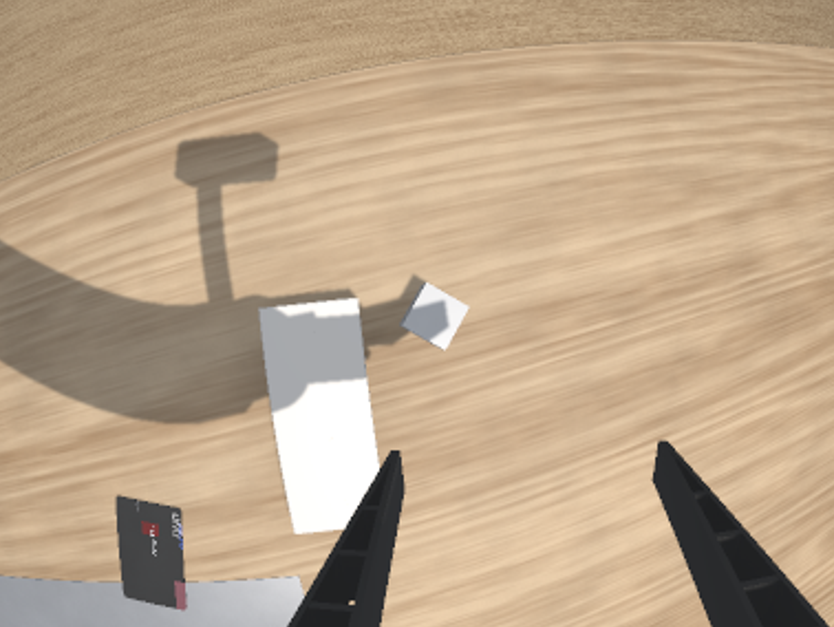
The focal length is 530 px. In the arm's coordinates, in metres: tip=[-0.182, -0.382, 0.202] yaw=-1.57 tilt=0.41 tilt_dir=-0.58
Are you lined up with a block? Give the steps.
Block: pixel (433, 316)
Going straight down, the gripper lands at: (432, 382)
Gap right in the picture ≈ -0.003 m
Gap up in the picture ≈ 0.044 m
Picture right, in the arm's axes = (cos(yaw), sin(yaw)) = (cos(-1.57), sin(-1.57)) = (0.001, -1.000)
Picture up, in the arm's axes = (-sin(yaw), cos(yaw)) = (1.000, 0.001)
Move = gap right * picture right + gap up * picture up = -0.003 * (0.001, -1.000) + 0.044 * (1.000, 0.001) = (0.044, 0.003) m
New position = tip + move = (-0.182, -0.382) + (0.044, 0.003) = (-0.138, -0.379) m
Distance to move = sqrt(0.044^2 + 0.003^2) = 0.044 m
Lined up (within 0.02 m)? 0.044 >= 0.02, so no
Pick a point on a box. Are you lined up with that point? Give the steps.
Box: pixel (321, 409)
Going straight down, the gripper lands at: (432, 382)
Gap right in the picture ≈ -0.074 m
Gap up in the picture ≈ -0.011 m
Picture right, in the arm's axes = (cos(yaw), sin(yaw)) = (cos(-1.57), sin(-1.57)) = (0.001, -1.000)
Picture up, in the arm's axes = (-sin(yaw), cos(yaw)) = (1.000, 0.001)
Move = gap right * picture right + gap up * picture up = -0.074 * (0.001, -1.000) + (-0.011) * (1.000, 0.001) = (-0.011, 0.074) m
New position = tip + move = (-0.182, -0.382) + (-0.011, 0.074) = (-0.193, -0.308) m
Distance to move = sqrt((-0.011)^2 + 0.074^2) = 0.075 m
Lined up (within 0.02 m)? 0.075 >= 0.02, so no
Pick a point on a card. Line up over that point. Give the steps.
Card: pixel (151, 553)
Going straight down, the gripper lands at: (432, 382)
Gap right in the picture ≈ -0.217 m
Gap up in the picture ≈ -0.123 m
Picture right, in the arm's axes = (cos(yaw), sin(yaw)) = (cos(-1.57), sin(-1.57)) = (0.001, -1.000)
Picture up, in the arm's axes = (-sin(yaw), cos(yaw)) = (1.000, 0.001)
Move = gap right * picture right + gap up * picture up = -0.217 * (0.001, -1.000) + (-0.123) * (1.000, 0.001) = (-0.123, 0.217) m
New position = tip + move = (-0.182, -0.382) + (-0.123, 0.217) = (-0.305, -0.165) m
Distance to move = sqrt((-0.123)^2 + 0.217^2) = 0.249 m
Lined up already (within 0.02 m)? 0.249 >= 0.02, so no
